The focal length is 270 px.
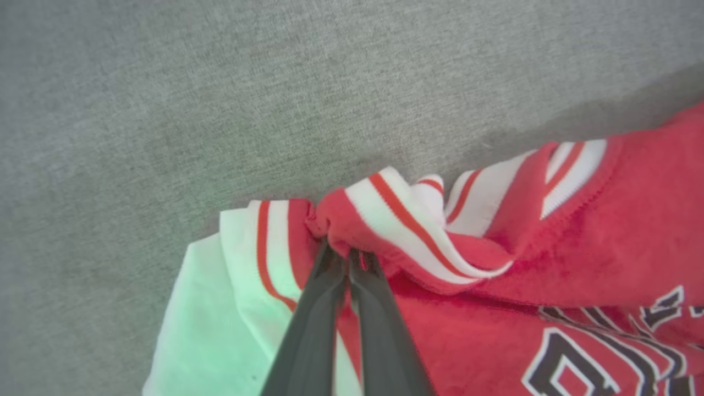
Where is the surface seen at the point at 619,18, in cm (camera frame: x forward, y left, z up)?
(12.4, -13.5, 9.7)

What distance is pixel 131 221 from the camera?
0.11 meters

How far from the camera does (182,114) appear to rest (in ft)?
0.35

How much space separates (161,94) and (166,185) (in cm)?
3.7

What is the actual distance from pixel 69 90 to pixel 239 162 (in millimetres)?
76

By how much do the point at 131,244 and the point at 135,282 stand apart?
17mm

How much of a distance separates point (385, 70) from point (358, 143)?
0.109 ft

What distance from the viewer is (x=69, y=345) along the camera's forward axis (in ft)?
0.37

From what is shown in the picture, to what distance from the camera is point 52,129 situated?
10.4 cm

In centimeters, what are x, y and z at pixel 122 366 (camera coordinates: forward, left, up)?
(11.8, 10.5, -7.1)

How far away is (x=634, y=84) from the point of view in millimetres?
128

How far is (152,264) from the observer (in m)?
0.11

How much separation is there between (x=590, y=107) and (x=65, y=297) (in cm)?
25.8

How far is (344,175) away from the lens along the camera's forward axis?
0.12m

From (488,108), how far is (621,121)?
7.6 cm

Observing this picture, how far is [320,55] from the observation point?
11.1cm

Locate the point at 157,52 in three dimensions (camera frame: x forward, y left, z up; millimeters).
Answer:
(106, 79, 65)

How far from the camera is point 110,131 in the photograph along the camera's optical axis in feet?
0.35
